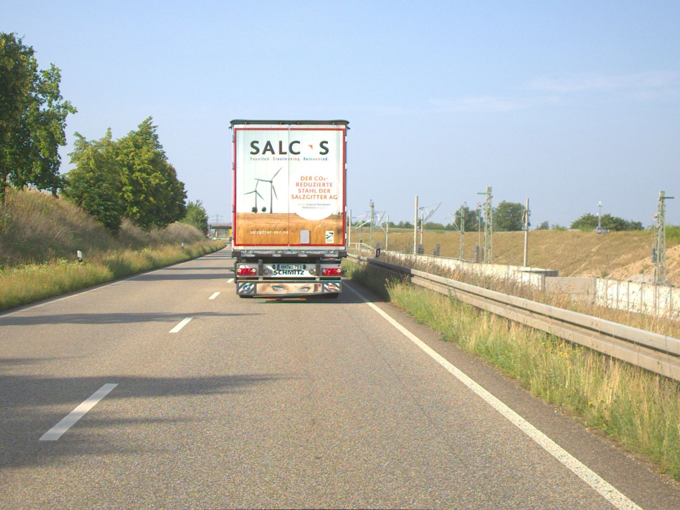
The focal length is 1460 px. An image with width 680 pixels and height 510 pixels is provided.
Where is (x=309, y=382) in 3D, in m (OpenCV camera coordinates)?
(-0.33, 1.33, 15.33)

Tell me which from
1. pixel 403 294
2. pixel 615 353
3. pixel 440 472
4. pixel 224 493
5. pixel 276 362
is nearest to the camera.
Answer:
pixel 224 493

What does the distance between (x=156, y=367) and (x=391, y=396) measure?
3794mm

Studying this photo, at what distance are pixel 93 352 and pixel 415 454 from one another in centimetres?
942

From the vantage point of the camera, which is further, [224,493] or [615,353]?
[615,353]

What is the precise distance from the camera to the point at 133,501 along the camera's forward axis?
8446 mm

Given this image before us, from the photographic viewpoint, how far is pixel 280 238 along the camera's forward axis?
31216 mm

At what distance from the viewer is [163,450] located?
10379mm

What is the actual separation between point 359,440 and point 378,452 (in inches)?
24.6

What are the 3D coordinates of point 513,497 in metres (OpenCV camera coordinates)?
(1.03, 1.43, 8.68)

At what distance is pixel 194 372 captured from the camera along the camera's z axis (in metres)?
16.2

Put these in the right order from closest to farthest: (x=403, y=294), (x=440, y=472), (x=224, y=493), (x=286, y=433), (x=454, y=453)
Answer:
(x=224, y=493) < (x=440, y=472) < (x=454, y=453) < (x=286, y=433) < (x=403, y=294)

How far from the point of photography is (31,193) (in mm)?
67642

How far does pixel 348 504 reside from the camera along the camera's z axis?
27.6 feet

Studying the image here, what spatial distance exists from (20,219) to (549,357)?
41.9 meters

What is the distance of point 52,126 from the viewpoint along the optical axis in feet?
202

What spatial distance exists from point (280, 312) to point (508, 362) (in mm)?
12112

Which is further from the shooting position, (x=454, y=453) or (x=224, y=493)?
(x=454, y=453)

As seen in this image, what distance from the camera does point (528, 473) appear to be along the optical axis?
9618 millimetres

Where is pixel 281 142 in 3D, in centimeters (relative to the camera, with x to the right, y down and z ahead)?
(-126, -240, 3128)

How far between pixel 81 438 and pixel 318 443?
181 cm

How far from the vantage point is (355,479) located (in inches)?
365
